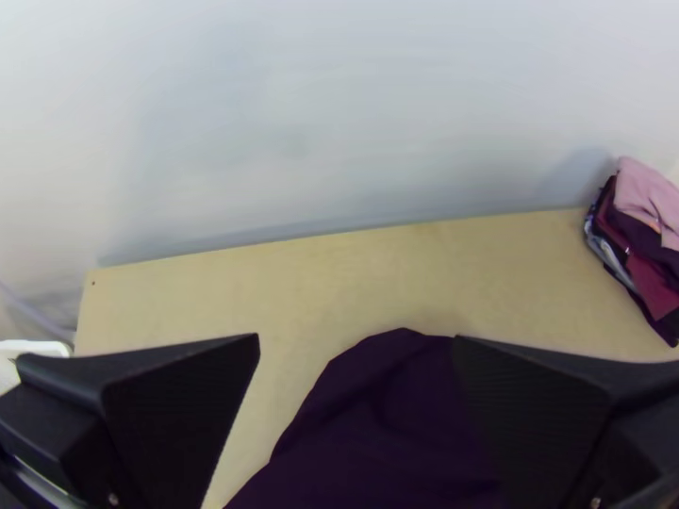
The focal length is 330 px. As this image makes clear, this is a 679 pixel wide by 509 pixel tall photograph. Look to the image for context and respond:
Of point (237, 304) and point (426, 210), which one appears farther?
point (426, 210)

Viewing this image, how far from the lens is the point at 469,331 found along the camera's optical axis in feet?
1.331

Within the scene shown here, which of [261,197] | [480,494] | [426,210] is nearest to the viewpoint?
[480,494]

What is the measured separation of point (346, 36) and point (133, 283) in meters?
0.468

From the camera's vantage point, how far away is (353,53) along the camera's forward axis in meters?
0.317

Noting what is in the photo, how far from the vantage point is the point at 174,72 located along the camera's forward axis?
0.946 ft

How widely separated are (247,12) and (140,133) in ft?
0.664

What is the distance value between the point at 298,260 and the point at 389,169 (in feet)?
0.635

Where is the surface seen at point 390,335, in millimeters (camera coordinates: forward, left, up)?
(399, -65, -102)

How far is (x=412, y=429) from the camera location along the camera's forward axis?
0.334 m

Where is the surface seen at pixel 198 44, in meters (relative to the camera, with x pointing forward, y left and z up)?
(0.270, 0.152, 0.223)

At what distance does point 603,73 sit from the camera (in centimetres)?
33.5

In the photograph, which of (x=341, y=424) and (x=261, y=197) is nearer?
(x=341, y=424)

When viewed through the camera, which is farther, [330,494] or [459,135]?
[459,135]

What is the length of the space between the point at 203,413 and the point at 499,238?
51.6 cm

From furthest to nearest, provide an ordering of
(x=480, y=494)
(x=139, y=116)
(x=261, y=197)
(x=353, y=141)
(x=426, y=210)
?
(x=426, y=210) → (x=261, y=197) → (x=353, y=141) → (x=139, y=116) → (x=480, y=494)

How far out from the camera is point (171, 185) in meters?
0.423

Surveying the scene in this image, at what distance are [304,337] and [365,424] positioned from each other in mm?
135

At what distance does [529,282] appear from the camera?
1.452 feet

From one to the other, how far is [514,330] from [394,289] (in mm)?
184

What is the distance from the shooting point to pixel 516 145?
1.529 feet

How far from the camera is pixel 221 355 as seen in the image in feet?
0.265

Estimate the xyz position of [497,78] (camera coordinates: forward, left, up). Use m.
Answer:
(0.357, -0.211, 0.241)
